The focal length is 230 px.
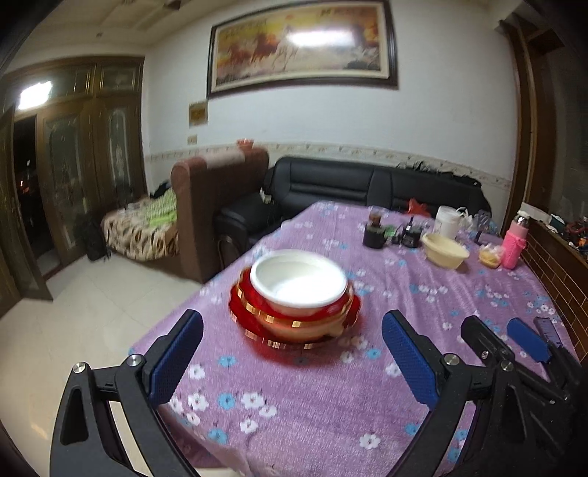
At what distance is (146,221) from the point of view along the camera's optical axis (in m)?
1.748

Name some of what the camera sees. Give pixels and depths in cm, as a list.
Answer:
- stacked bowls [297,293]: 34.3 cm
- purple tablecloth [312,414]: 20.9 cm

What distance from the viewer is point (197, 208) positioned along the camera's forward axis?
4.531 feet

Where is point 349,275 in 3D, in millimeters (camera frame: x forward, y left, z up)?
(484, -123, -63)

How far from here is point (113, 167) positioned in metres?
2.225

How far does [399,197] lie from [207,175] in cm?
137.5

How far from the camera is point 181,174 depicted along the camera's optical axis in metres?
1.251

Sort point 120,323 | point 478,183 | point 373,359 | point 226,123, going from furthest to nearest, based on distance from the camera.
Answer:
point 226,123
point 478,183
point 120,323
point 373,359

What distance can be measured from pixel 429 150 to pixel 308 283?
6.032ft

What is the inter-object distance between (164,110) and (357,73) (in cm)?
244.5

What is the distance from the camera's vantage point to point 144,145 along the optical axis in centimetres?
255.7

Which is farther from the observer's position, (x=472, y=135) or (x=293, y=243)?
(x=472, y=135)

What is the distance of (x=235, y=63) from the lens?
172.3 centimetres

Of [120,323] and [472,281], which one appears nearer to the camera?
[472,281]

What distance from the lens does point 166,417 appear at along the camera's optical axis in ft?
0.598

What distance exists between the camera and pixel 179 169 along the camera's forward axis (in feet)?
4.061

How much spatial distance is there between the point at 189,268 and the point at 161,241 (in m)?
0.320

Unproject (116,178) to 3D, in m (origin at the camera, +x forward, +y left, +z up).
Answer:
(2.321, 2.450, 0.956)
